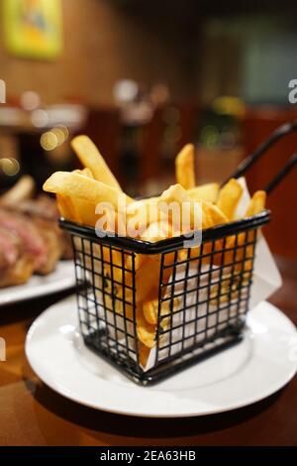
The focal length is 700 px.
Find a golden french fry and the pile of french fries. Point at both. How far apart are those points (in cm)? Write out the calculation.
Golden french fry: at (84, 188), depth ≈ 39.3 cm
Pile of french fries: at (162, 224), depth ≈ 39.7 cm
Offset across the image ≈ 4.8 cm
Depth offset = 39.7 - 39.3 = 0.4 cm
Total distance = sqrt(offset across the image^2 + depth offset^2) = sqrt(4.8^2 + 0.4^2) = 4.8 cm
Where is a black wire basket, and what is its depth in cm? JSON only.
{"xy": [179, 291], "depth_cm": 41.7}
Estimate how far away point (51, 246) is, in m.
0.577
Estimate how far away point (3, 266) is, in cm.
53.3
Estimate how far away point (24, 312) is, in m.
0.526
